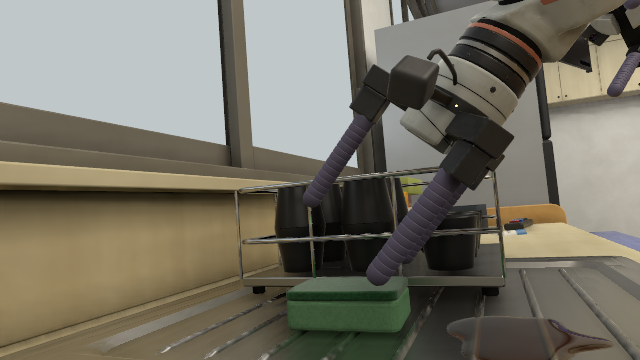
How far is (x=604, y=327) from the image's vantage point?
0.292 meters

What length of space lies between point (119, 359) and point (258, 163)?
0.674m

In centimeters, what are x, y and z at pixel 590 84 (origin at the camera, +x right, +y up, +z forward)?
(308.4, 108.9, 465.3)

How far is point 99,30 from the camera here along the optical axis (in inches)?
24.91

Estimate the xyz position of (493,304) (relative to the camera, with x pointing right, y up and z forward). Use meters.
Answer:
(0.161, -0.115, 0.378)

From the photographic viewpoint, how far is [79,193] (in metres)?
0.422

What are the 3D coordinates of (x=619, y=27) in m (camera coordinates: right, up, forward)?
(0.420, 0.214, 0.572)

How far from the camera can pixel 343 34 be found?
5.474 ft

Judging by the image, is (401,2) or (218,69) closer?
(218,69)

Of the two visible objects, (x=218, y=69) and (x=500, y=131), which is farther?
(x=218, y=69)

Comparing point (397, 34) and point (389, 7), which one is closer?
point (397, 34)

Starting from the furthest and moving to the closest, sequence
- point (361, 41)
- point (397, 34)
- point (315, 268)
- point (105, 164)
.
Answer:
point (361, 41) > point (397, 34) > point (105, 164) > point (315, 268)

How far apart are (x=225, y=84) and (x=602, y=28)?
0.697m

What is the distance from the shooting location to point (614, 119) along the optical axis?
4.800 metres

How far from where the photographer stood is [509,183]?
1.422 m

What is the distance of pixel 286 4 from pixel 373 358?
112.6 centimetres

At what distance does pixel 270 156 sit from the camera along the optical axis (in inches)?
39.08

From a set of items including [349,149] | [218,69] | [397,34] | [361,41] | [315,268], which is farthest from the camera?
[361,41]

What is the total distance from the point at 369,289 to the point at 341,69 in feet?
4.526

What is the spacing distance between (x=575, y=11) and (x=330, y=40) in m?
1.313

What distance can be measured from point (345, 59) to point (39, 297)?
1.462m

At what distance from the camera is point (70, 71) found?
22.88 inches

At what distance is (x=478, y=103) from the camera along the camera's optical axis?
0.289 meters
